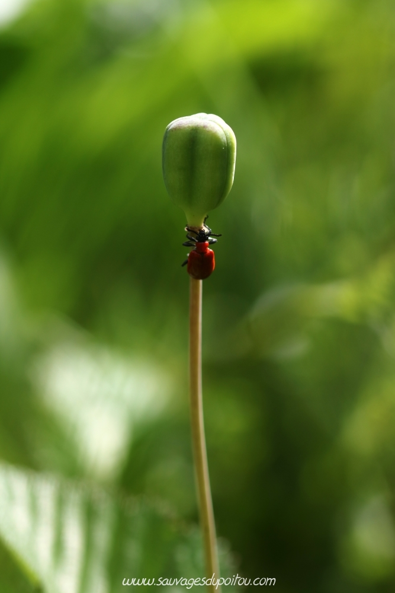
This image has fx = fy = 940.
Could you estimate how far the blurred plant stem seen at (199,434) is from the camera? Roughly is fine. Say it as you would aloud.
fifteen centimetres

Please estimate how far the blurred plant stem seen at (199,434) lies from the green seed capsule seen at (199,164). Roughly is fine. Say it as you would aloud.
five centimetres

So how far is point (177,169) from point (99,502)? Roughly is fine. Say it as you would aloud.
nine centimetres

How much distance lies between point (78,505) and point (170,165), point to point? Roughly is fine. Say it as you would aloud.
nine centimetres

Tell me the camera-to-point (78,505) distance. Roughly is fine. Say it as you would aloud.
nineteen centimetres

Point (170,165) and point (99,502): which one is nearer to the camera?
point (170,165)

